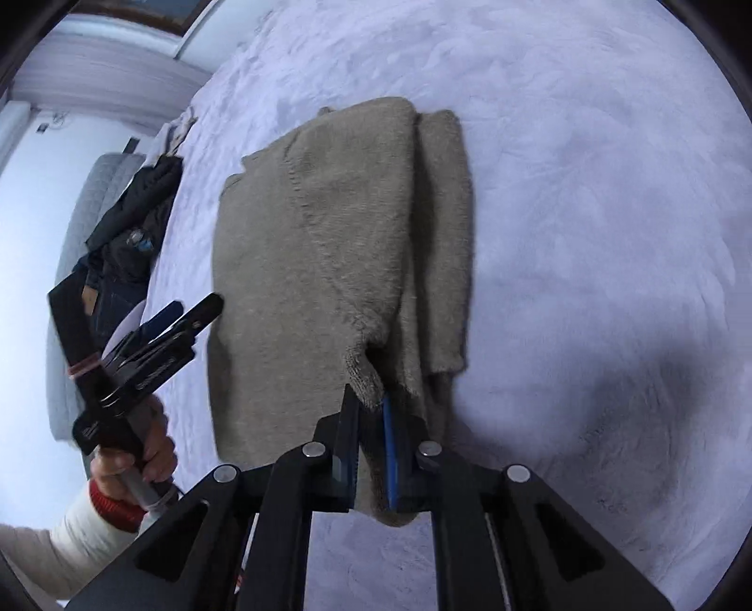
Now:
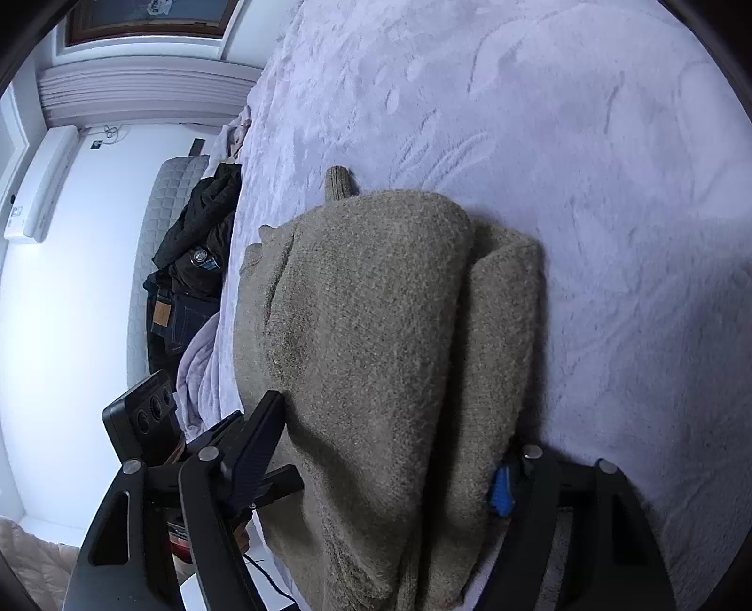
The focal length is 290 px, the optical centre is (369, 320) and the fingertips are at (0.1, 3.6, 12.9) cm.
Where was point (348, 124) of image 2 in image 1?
[338, 88]
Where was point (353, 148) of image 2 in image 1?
[342, 97]
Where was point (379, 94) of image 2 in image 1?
[367, 69]
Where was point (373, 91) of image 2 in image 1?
[362, 68]
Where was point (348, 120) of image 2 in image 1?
[338, 85]
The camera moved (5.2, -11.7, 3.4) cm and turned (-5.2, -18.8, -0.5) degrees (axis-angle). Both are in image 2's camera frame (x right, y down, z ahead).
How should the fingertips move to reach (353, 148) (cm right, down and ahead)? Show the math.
In image 1: (342, 97)
Lens distortion: too large to triangulate
Depth: about 15.3 cm
Right of the camera: about -0.9 cm
Down from the camera: about -10.4 cm
Offset = (right, down, depth) - fingertips = (-0.9, -10.4, 15.3) - (0.1, 3.6, 12.9) = (-1.0, -14.0, 2.4) cm
Is that point where the fingertips would close? no
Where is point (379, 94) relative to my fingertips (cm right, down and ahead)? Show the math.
In image 1: (367, 69)
Lens distortion: noticeable, but triangulation still works here
Without the rotation = (367, 69) rotated by (5.2, 18.8, 0.5) degrees = (473, 2)
Disparity in x = 473 - 379 = 94 px
Pixels from centre = 473 - 369 = 104 px
Depth = (focal length * move right - pixels from centre * move ahead) / disparity = (290 * 5.2 - 104 * 3.4) / 94 = (1508 - 353.6) / 94 = 1154.4 / 94 = 12.3 cm
Right of the camera: about 0.6 cm
Down from the camera: about -12.4 cm
Offset = (right, down, depth) - fingertips = (0.6, -12.4, 12.3) - (0.1, 3.6, 12.9) = (0.5, -16.0, -0.6) cm
Is that point where the fingertips would close? no
